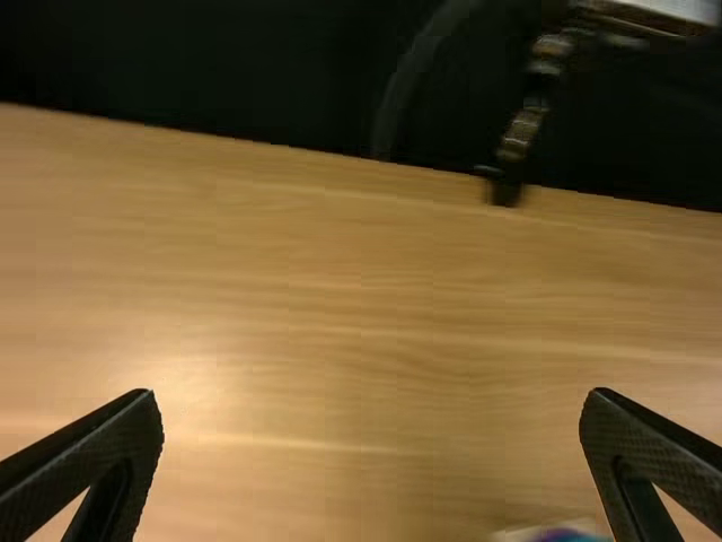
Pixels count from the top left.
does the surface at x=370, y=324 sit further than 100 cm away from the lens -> No.
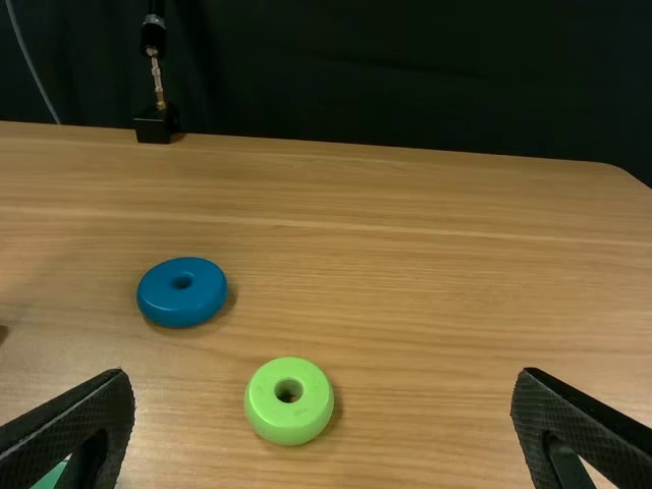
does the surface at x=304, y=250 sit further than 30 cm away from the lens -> Yes.
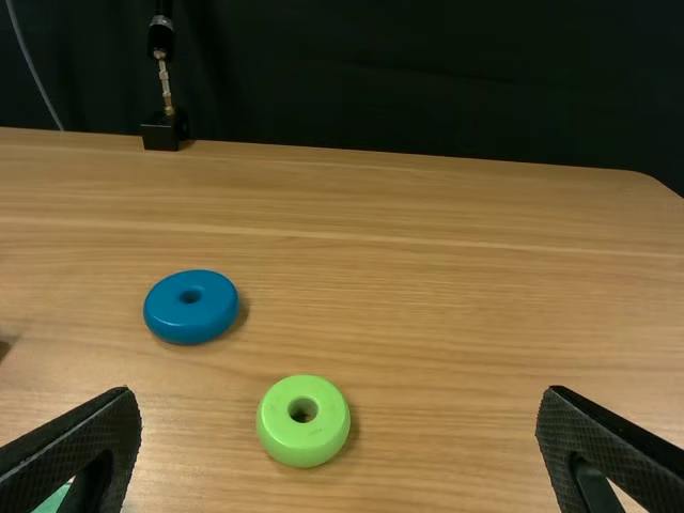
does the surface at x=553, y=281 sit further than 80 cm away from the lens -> No.
